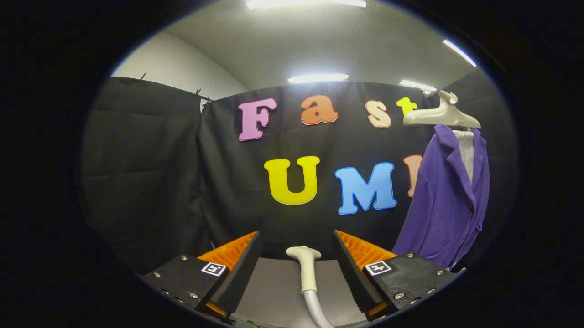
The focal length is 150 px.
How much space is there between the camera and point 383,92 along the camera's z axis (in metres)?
0.85

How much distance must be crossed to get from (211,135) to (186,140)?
168mm

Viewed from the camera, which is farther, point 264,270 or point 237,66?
point 237,66

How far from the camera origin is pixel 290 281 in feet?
0.94

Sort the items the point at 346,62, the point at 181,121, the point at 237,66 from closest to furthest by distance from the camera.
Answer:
1. the point at 181,121
2. the point at 237,66
3. the point at 346,62

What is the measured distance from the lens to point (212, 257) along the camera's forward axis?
85 millimetres

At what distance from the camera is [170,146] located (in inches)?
23.23

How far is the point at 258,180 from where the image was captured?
0.83 meters

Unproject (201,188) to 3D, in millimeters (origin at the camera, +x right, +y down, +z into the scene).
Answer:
(-574, 129, 774)

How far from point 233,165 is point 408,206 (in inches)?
42.78

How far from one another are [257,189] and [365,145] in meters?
0.69

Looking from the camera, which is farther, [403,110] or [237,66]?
[237,66]

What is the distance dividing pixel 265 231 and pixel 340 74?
318.2 cm

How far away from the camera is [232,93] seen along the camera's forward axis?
1704mm

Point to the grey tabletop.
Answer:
(273, 291)

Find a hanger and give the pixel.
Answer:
[440, 116]

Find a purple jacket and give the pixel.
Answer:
(445, 205)

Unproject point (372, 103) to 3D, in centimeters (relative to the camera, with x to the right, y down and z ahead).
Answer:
(52.2, -52.2, 83.6)

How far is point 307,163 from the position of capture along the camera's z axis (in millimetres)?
847

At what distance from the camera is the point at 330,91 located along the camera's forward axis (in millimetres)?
898
